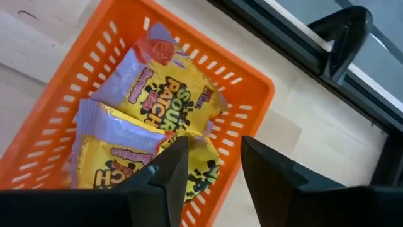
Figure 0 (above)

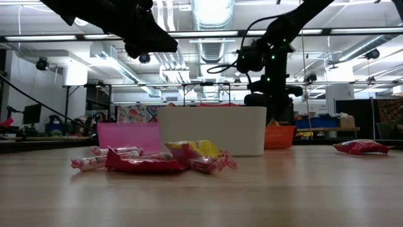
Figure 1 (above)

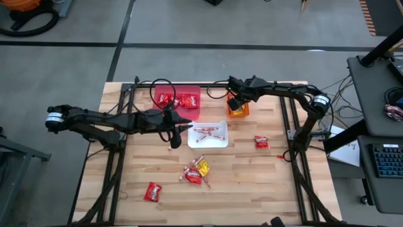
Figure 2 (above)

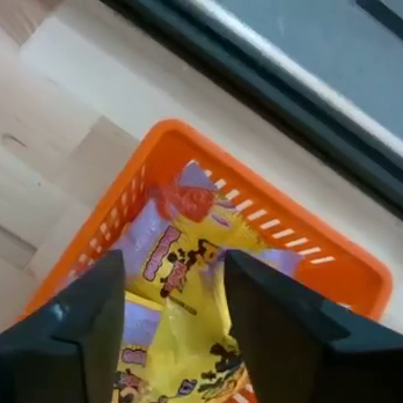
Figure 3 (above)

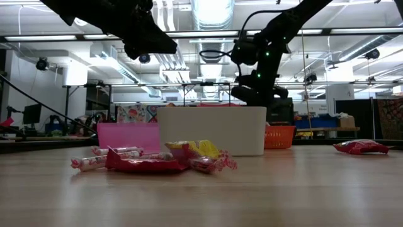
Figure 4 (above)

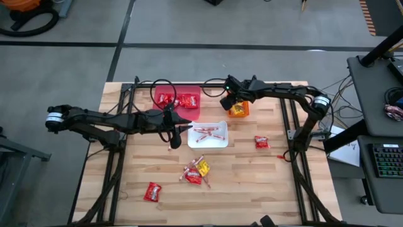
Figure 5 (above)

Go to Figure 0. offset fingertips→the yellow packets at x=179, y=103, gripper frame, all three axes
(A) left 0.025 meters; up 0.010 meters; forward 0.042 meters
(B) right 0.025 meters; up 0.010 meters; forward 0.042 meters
A
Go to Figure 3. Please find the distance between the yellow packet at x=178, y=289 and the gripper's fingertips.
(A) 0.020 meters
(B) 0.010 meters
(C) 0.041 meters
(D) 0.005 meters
C
